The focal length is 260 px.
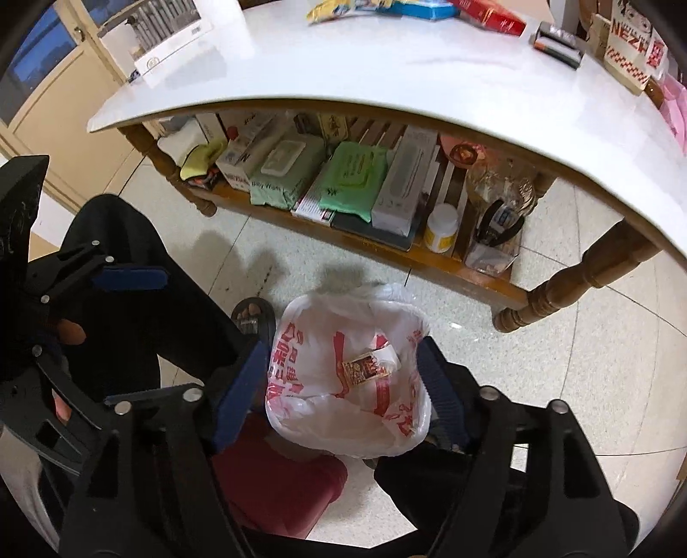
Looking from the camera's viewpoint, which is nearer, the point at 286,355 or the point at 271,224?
the point at 286,355

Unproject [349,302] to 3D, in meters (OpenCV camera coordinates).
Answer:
(0.007, 0.040, 0.384)

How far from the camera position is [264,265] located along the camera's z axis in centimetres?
69.0

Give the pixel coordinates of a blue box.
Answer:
(424,8)

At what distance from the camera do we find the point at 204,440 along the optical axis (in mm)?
58

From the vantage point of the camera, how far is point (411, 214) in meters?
0.40

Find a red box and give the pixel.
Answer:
(490,15)

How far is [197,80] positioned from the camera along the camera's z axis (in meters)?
0.18

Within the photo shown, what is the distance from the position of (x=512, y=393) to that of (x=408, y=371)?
295mm

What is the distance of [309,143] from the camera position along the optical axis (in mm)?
488

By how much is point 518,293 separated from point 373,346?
311 millimetres

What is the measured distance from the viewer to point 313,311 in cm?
42.1

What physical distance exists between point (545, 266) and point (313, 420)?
66.4 centimetres

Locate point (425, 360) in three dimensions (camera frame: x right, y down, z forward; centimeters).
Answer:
(3.5, 3.6, 10.5)

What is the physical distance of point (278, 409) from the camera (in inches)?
13.66

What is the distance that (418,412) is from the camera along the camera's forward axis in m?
0.32

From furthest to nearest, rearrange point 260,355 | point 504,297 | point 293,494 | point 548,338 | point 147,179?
1. point 147,179
2. point 548,338
3. point 504,297
4. point 293,494
5. point 260,355

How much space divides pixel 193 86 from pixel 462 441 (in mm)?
316

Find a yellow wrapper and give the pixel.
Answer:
[330, 10]

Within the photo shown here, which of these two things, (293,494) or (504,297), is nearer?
(293,494)
